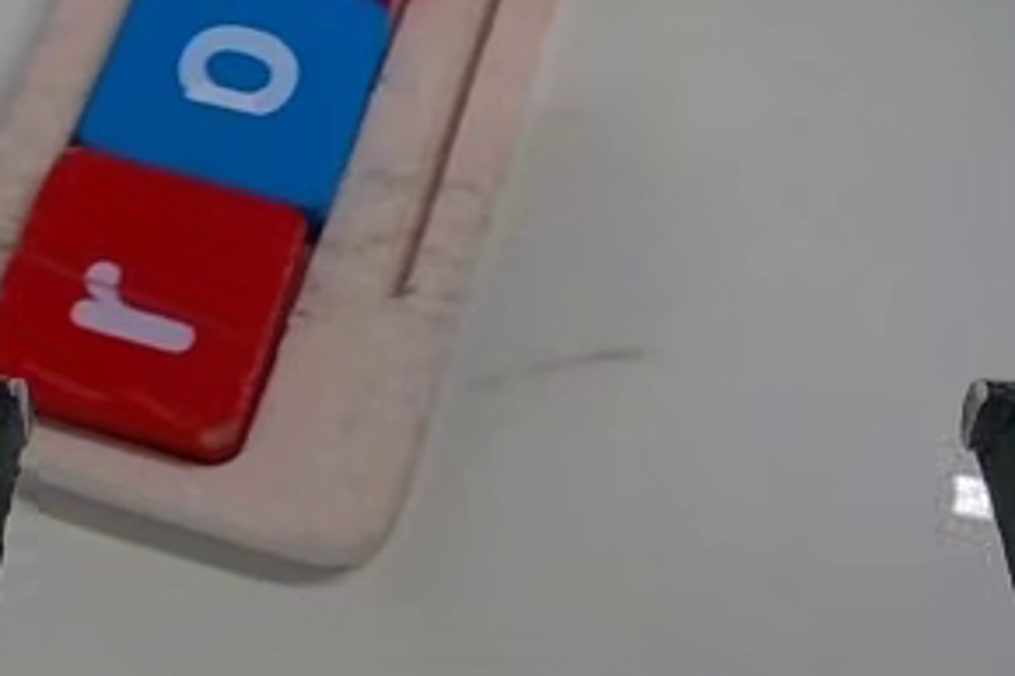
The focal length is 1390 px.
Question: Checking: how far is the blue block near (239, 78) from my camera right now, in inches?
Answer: 6.5

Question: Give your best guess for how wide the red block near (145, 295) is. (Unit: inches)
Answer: 1.2

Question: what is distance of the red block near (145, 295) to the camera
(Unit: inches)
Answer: 6.0

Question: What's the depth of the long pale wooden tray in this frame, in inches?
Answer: 6.0

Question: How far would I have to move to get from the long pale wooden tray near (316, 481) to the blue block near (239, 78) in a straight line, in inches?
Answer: 1.9

